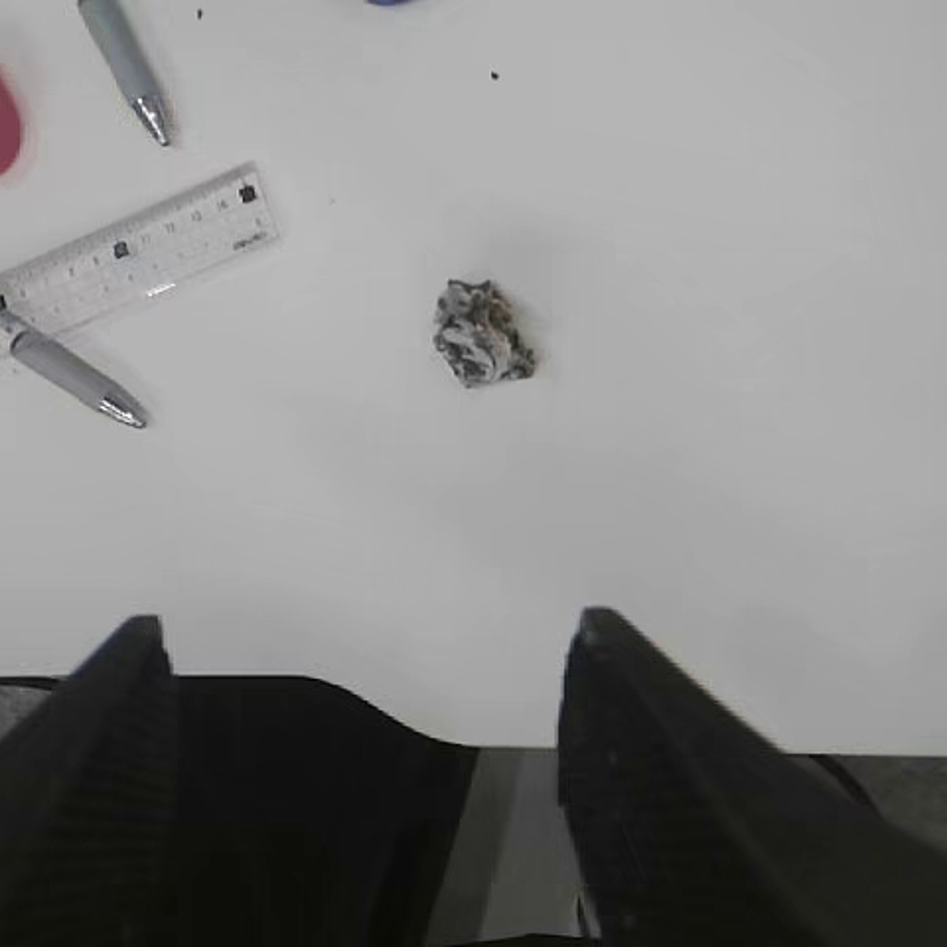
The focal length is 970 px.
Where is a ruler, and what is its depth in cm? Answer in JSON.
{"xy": [212, 225], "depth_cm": 33.7}
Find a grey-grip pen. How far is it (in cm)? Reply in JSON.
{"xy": [119, 58], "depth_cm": 33.1}
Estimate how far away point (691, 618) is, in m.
0.315
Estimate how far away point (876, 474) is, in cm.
29.7
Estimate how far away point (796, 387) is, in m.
0.300
